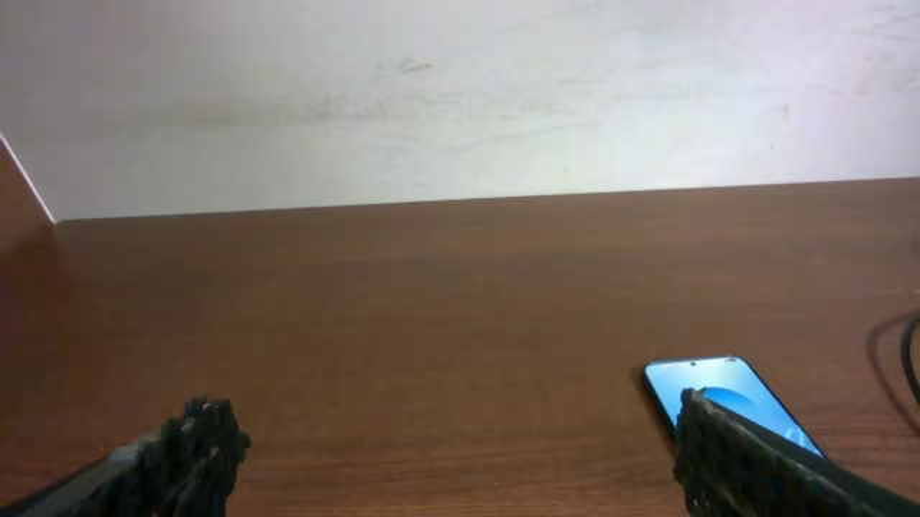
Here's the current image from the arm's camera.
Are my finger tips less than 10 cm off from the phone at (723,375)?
no

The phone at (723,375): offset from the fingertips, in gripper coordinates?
18.2 cm right, 14.1 cm down, 18.3 cm forward

